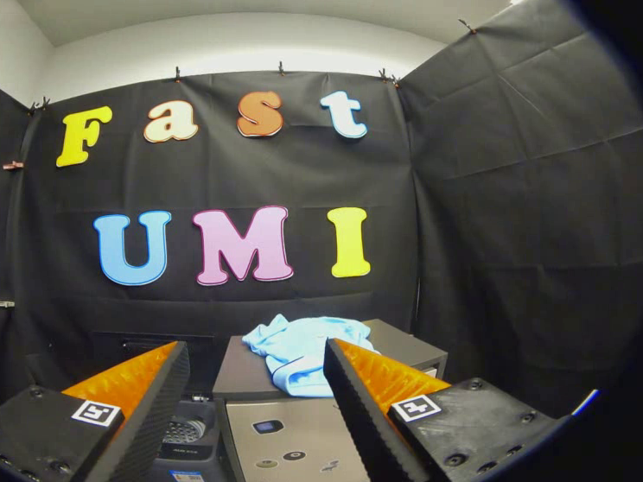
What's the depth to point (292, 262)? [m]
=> 1.019
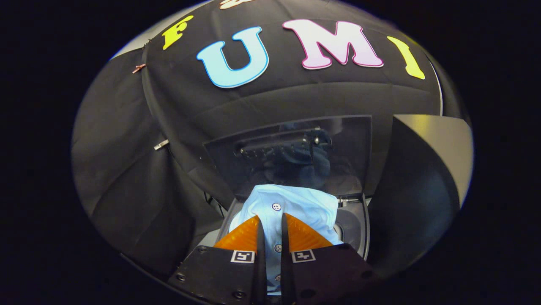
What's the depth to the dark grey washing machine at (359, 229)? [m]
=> 0.207
